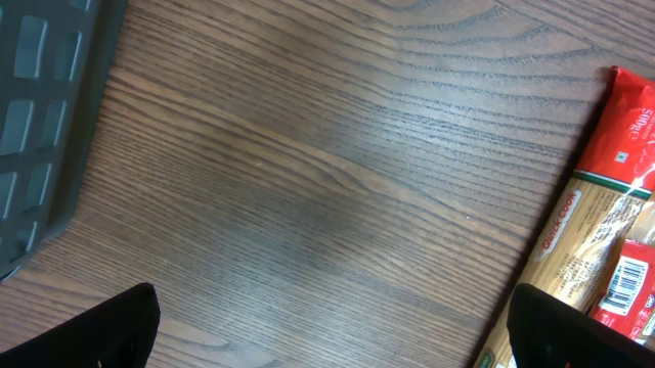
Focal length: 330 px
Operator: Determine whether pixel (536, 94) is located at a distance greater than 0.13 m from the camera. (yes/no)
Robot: yes
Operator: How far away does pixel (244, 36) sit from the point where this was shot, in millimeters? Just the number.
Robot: 209
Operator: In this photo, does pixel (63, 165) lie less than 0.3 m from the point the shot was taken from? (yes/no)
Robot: yes
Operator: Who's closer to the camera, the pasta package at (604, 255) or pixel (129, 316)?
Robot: pixel (129, 316)
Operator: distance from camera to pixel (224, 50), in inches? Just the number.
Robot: 8.3
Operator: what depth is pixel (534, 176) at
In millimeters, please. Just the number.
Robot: 219
